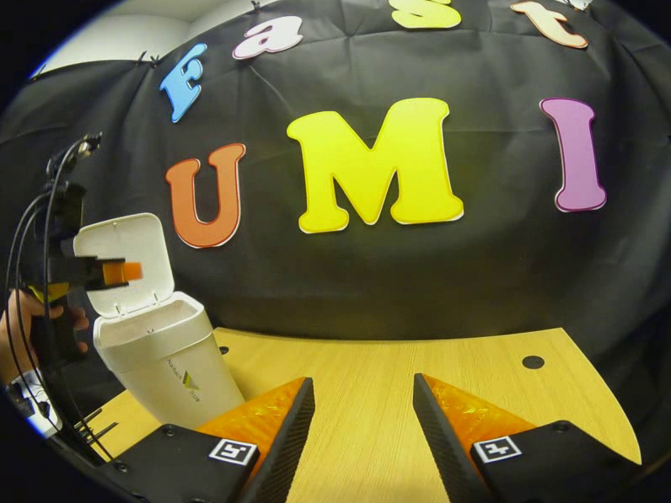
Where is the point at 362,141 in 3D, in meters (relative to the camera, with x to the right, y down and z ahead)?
(0.051, -0.264, 0.527)

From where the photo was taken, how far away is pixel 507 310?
0.539 meters

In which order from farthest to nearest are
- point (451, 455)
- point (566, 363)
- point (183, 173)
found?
point (183, 173) > point (566, 363) > point (451, 455)

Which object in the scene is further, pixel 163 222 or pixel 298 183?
pixel 163 222

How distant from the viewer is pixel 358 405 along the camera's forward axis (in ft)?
1.467

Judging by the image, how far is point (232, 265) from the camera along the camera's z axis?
698 mm

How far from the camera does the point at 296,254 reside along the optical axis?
63.6 cm

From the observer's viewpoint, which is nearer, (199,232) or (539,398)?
(539,398)

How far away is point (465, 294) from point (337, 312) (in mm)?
314

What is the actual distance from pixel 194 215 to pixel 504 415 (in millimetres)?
813

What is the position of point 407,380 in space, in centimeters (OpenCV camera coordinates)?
(14.8, 31.4, 50.2)

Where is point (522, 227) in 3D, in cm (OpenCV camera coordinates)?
(38.3, -6.2, 46.0)

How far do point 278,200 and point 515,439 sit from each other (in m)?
0.632

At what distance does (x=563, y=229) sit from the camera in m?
0.428

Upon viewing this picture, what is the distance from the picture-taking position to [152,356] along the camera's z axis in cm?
28.2

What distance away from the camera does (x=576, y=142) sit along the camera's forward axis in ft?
1.170

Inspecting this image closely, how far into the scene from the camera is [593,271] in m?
0.425

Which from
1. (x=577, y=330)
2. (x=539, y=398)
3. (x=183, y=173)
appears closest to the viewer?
(x=539, y=398)

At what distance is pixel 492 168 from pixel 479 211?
10.9 centimetres

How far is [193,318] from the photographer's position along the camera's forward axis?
0.344 meters

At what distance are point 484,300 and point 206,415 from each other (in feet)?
2.086

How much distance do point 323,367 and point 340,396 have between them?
0.118 m

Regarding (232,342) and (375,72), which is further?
(232,342)
